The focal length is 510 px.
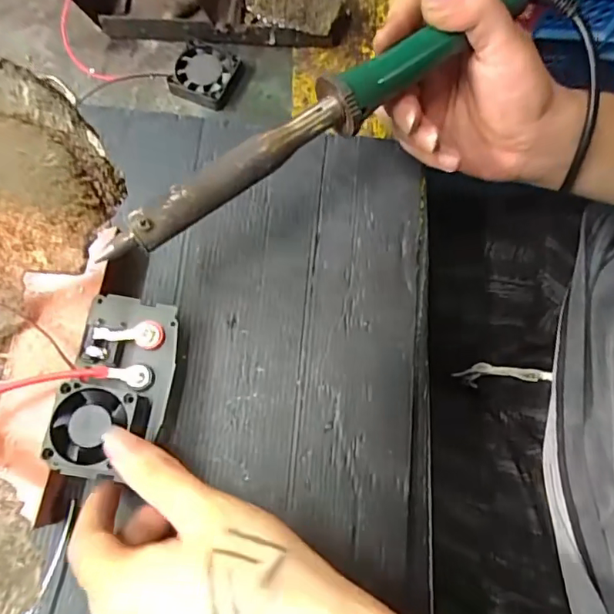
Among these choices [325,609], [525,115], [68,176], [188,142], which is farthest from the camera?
[188,142]

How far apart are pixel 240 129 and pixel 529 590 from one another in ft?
1.228

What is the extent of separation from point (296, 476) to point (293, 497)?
0.011m

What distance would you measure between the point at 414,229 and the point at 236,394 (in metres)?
0.151

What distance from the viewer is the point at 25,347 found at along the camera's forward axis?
287 millimetres

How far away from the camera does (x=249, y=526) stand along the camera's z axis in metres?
0.207

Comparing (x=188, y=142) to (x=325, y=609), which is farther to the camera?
(x=188, y=142)

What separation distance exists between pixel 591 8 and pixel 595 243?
35.1 centimetres

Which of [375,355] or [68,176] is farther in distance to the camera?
[375,355]

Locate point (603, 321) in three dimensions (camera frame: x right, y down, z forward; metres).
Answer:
(0.230, 0.012, 0.390)

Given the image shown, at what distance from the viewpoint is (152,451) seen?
22.9 cm

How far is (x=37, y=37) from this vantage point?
0.372 m

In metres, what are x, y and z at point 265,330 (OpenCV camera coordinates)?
(-0.025, 0.015, 0.308)

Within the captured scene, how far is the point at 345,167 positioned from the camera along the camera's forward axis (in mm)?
335

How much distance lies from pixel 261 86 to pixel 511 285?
0.851 feet

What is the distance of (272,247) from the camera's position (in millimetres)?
318

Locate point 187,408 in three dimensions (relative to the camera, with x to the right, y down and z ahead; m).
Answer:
(-0.070, 0.060, 0.299)

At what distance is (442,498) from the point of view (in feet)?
1.219

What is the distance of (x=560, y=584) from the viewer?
33.8cm

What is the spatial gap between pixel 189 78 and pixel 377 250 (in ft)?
0.566

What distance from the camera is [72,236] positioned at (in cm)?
27.6

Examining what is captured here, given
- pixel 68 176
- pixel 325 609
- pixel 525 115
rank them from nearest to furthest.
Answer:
pixel 325 609 → pixel 68 176 → pixel 525 115

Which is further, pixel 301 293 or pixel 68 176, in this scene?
pixel 301 293
